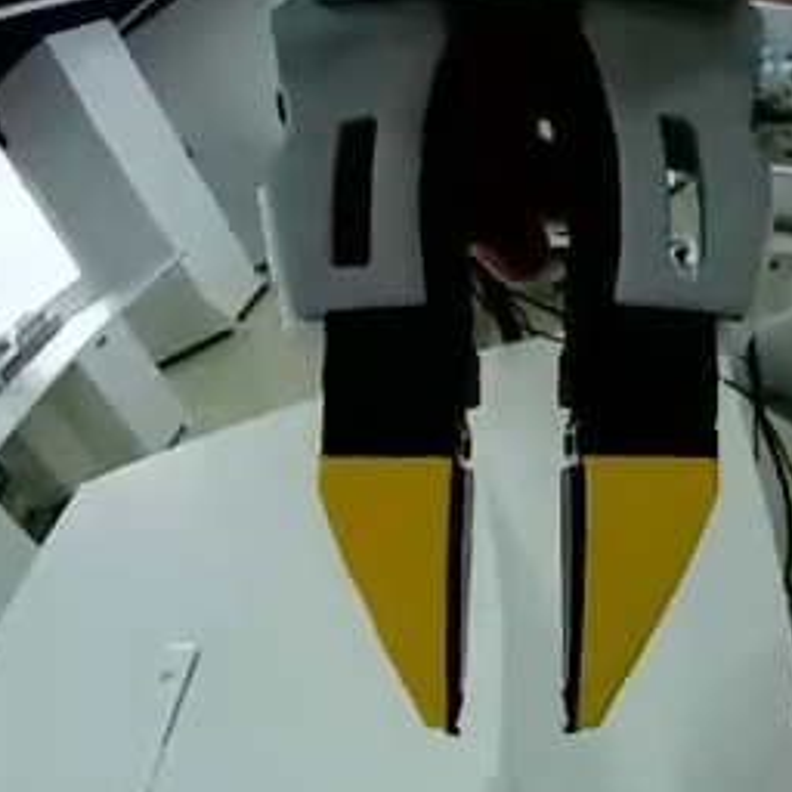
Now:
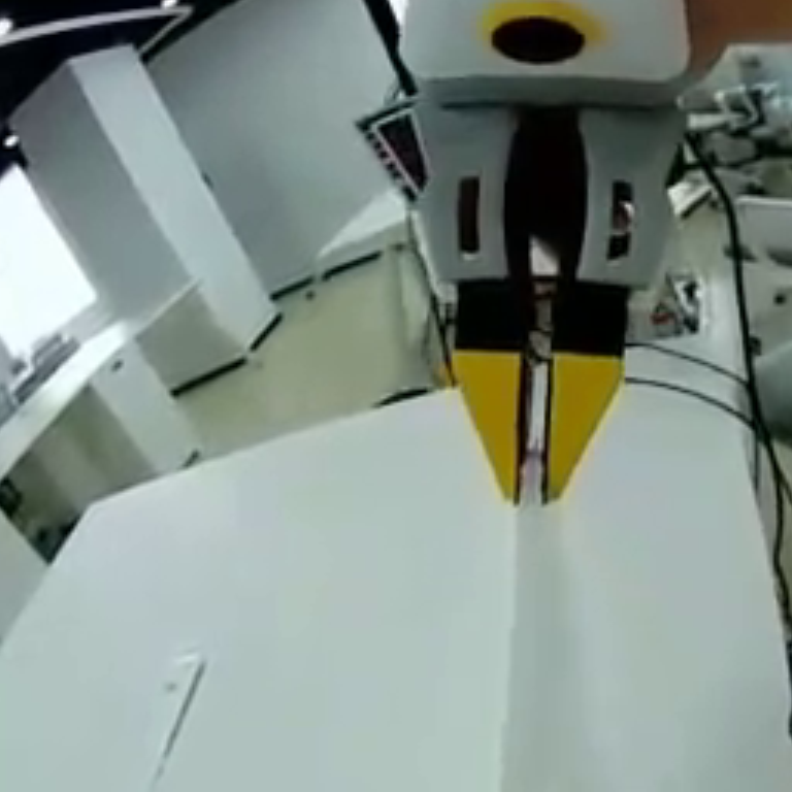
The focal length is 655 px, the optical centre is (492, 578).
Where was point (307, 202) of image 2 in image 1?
hidden
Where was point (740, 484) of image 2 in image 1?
[743, 461]
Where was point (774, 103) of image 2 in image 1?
[765, 68]
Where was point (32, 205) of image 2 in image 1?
[13, 184]
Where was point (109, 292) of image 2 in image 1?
[93, 267]
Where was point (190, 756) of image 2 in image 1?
[186, 747]
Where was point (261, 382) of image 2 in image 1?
[250, 352]
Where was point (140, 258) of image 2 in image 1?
[123, 232]
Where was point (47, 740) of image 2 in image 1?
[42, 732]
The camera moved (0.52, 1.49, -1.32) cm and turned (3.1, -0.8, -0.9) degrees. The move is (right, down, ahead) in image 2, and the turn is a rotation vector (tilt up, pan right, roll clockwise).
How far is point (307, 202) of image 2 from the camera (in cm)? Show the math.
In image 1: hidden, so can't triangulate
Depth by eye ~ 431.5 cm
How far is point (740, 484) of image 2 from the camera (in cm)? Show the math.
In image 1: (743, 461)
Lens distortion: too large to triangulate
Depth by eye ~ 56.4 cm
